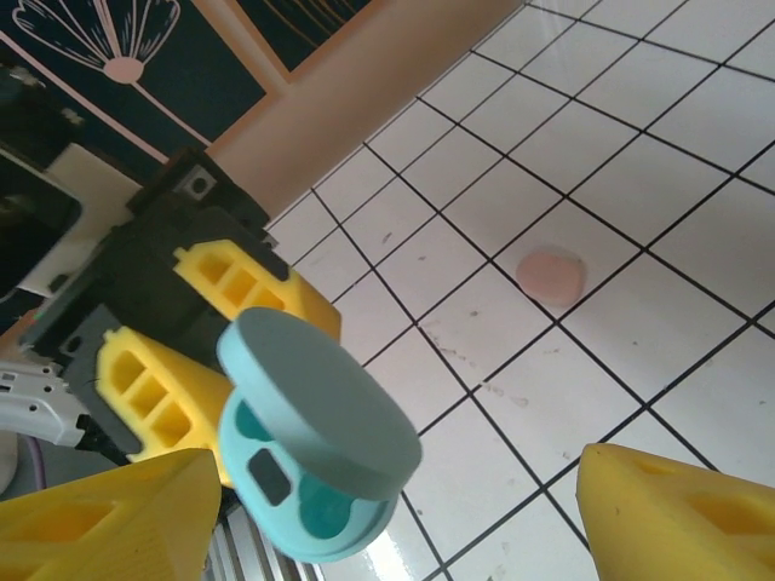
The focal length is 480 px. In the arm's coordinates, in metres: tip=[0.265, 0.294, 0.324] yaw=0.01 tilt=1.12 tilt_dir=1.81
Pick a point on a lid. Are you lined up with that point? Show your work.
Lid: at (305, 387)
Where the gripper would land, going straight down: (596, 578)
Offset right in the picture ≈ -0.020 m
Offset up in the picture ≈ 0.020 m
Picture right, in the arm's axes = (cos(yaw), sin(yaw)) = (cos(0.01), sin(0.01)) = (1.000, 0.010)
Picture up, in the arm's axes = (-sin(yaw), cos(yaw)) = (-0.010, 1.000)
Move = offset right × picture right + offset up × picture up = -0.020 × (1.000, 0.010) + 0.020 × (-0.010, 1.000) = (-0.020, 0.020) m
Goal = tip + move = (0.265, 0.294) + (-0.020, 0.020) = (0.245, 0.314) m
Distance to move = √((-0.020)² + 0.020²) = 0.028 m
Lined up (within 0.02 m)? 0.028 ≥ 0.02, so no
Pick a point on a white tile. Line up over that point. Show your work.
White tile: at (722, 245)
Where the gripper would land, going straight down: (596, 578)
Offset right in the picture ≈ 0.156 m
Offset up in the picture ≈ 0.230 m
Picture right, in the arm's axes = (cos(yaw), sin(yaw)) = (cos(0.01), sin(0.01)) = (1.000, 0.010)
Picture up, in the arm's axes = (-sin(yaw), cos(yaw)) = (-0.010, 1.000)
Move = offset right × picture right + offset up × picture up = 0.156 × (1.000, 0.010) + 0.230 × (-0.010, 1.000) = (0.154, 0.232) m
Goal = tip + move = (0.265, 0.294) + (0.154, 0.232) = (0.419, 0.526) m
Distance to move = √(0.154² + 0.232²) = 0.278 m
Lined up already (within 0.02 m)? 0.278 ≥ 0.02, so no
